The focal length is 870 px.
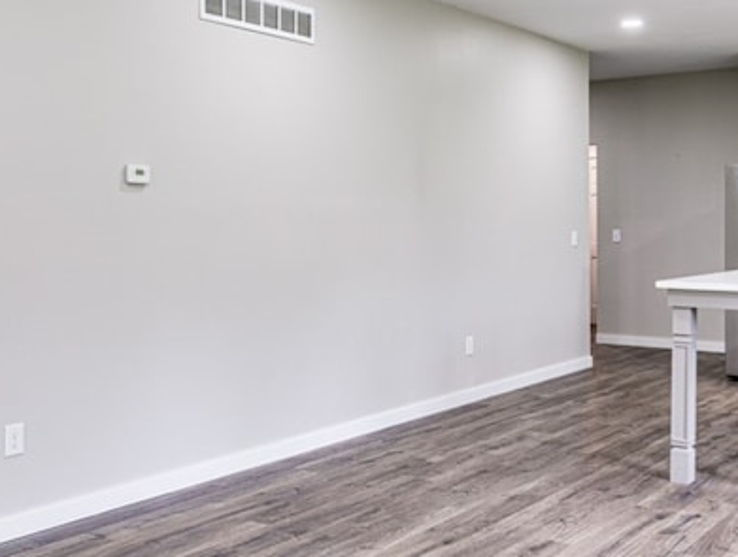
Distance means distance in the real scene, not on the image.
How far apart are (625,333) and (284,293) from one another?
4.81m

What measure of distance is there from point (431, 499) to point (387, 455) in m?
0.72

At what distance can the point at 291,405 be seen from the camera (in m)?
4.57

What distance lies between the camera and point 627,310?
828 centimetres

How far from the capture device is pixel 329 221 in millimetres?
4739

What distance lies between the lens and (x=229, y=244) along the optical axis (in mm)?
4216

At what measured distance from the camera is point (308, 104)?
4582 millimetres

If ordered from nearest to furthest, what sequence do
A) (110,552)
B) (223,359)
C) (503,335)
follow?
(110,552) → (223,359) → (503,335)

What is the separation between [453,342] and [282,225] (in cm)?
169

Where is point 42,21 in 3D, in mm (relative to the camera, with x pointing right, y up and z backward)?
(-1266, 1001, -3467)

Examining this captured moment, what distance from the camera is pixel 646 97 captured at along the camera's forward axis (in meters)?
8.03

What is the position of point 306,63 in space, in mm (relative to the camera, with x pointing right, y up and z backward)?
(-325, 1128, -4566)

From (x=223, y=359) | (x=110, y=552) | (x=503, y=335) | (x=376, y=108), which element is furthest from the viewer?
(x=503, y=335)

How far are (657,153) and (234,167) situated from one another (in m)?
5.06

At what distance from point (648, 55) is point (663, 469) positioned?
4.07m

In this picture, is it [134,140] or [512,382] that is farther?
[512,382]

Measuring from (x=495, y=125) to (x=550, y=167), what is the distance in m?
0.82

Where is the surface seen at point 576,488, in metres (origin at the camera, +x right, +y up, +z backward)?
(0.93, -0.94, -3.92)

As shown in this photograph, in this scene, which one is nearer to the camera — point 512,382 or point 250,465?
point 250,465

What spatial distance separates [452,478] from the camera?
4.11 metres

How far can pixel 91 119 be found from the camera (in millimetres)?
3641

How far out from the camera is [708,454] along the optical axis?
174 inches
